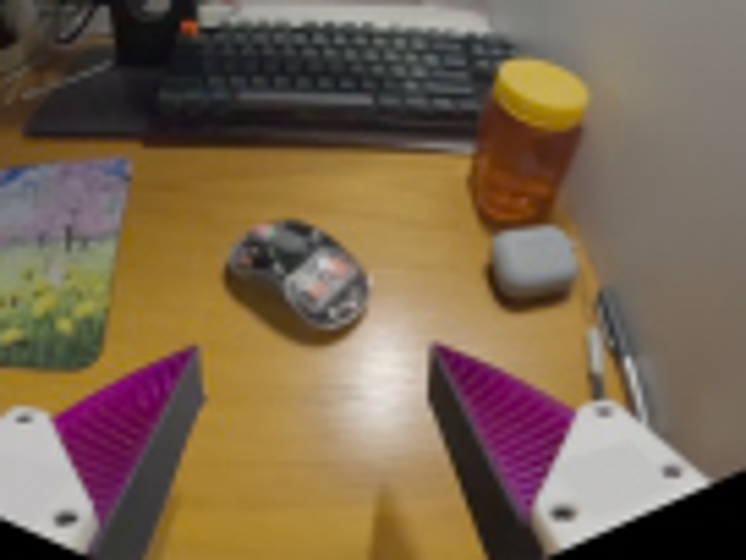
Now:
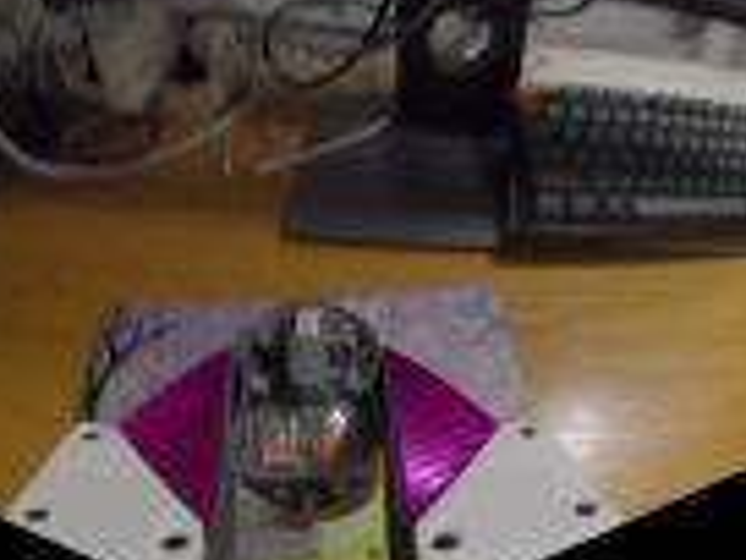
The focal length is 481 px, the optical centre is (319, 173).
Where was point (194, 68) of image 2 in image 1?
[7, 37]
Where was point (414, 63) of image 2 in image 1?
[121, 17]
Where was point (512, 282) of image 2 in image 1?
[150, 156]
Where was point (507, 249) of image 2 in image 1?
[154, 135]
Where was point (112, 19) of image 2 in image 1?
out of view
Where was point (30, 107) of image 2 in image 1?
out of view
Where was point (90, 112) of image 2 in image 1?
out of view
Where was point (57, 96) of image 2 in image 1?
out of view
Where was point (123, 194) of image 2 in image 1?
out of view
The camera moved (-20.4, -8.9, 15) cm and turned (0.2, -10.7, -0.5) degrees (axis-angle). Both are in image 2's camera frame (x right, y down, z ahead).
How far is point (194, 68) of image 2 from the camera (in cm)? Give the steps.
Same point in image 1: (7, 37)
Lens distortion: too large to triangulate
Estimated depth ~ 49.2 cm
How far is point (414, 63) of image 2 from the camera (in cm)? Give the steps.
Same point in image 1: (121, 17)
Lens distortion: too large to triangulate
Estimated depth ~ 37.3 cm
